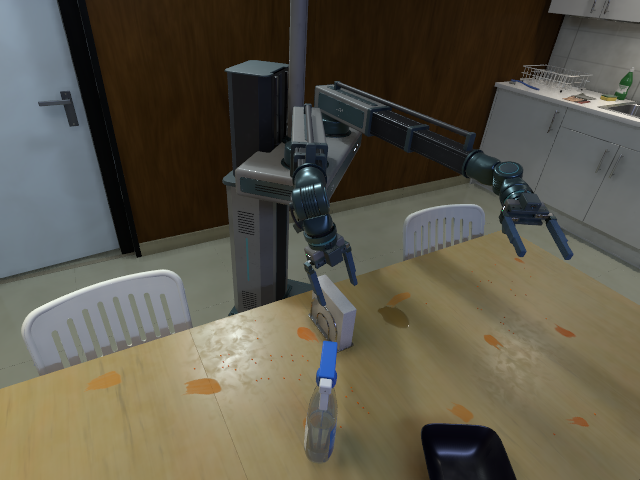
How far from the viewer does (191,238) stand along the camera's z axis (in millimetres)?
2604

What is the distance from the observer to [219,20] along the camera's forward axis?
2053 millimetres

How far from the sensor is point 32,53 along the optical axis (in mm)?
1834

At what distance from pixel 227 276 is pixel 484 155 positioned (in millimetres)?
1753

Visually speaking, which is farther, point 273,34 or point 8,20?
point 273,34

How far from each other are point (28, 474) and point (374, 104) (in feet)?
4.058

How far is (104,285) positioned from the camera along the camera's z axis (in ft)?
3.484

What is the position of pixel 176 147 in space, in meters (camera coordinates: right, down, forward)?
(-0.816, -0.526, 2.271)

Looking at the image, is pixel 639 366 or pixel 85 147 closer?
pixel 639 366

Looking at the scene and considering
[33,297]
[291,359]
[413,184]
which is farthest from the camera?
[413,184]

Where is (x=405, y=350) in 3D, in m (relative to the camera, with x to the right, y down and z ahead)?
(0.216, 0.280, 1.010)

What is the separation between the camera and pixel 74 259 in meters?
2.431

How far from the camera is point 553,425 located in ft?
2.822

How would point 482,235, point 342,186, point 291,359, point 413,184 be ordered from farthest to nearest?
1. point 413,184
2. point 342,186
3. point 482,235
4. point 291,359

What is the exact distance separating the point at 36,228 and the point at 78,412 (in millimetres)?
1798

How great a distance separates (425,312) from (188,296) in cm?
150.3

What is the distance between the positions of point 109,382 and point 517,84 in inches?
138.56

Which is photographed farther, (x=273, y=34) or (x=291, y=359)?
(x=273, y=34)

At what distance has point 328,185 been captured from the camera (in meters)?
1.155

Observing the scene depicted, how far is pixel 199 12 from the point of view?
1991 millimetres

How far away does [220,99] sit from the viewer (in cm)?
225.7

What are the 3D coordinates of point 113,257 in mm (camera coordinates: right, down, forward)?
(-1275, 108, 2466)

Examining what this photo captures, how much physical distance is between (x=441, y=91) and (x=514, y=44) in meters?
0.762
